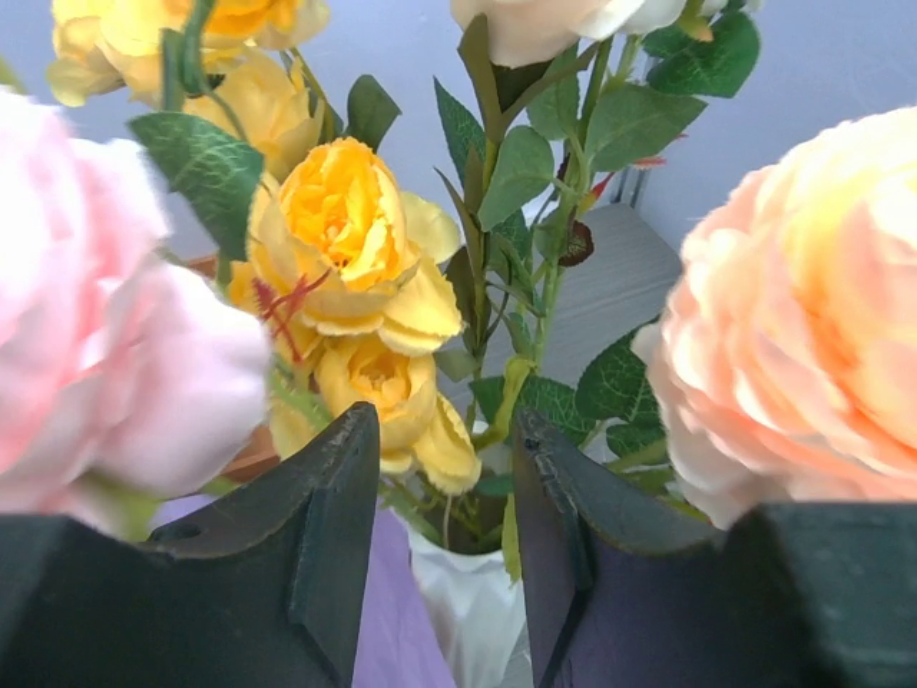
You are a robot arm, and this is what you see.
am i left of the cream artificial rose at (851, 350)
(yes/no) Yes.
At what distance from the camera does the cream artificial rose at (851, 350) appear in mm? Tell me briefly. Around 84 millimetres.
